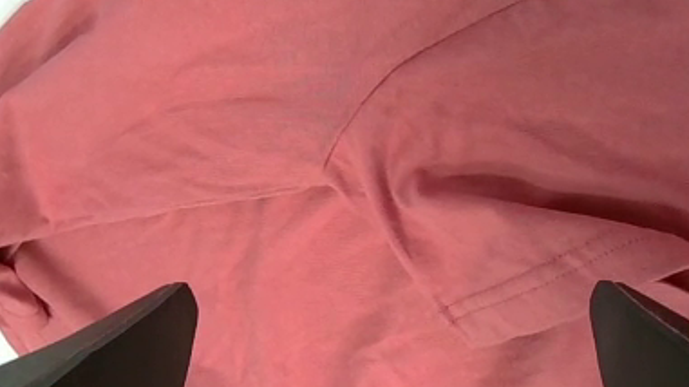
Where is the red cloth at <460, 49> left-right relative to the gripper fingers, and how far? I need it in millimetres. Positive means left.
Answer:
-23
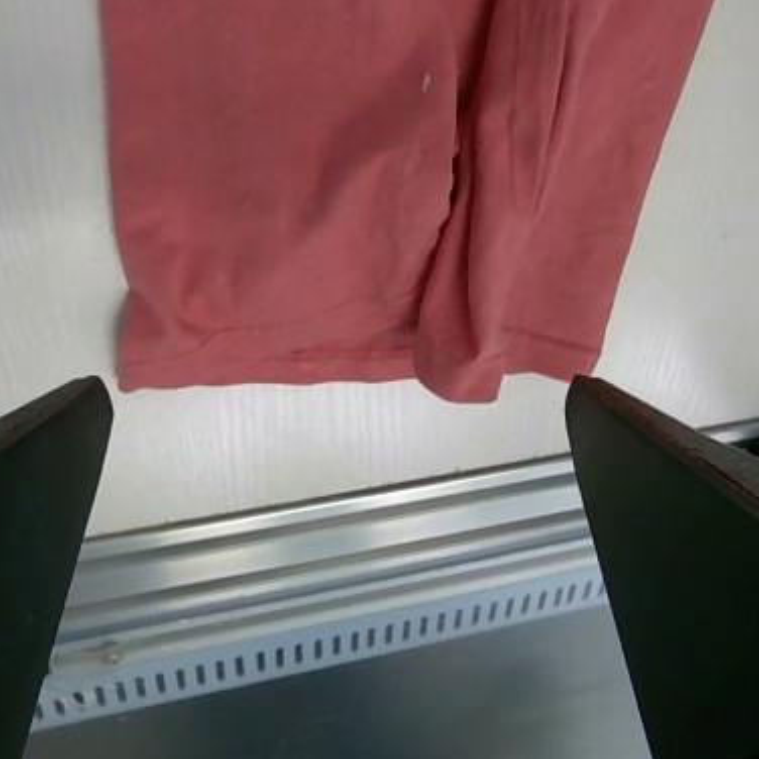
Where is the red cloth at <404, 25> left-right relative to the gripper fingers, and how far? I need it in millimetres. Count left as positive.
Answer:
-33
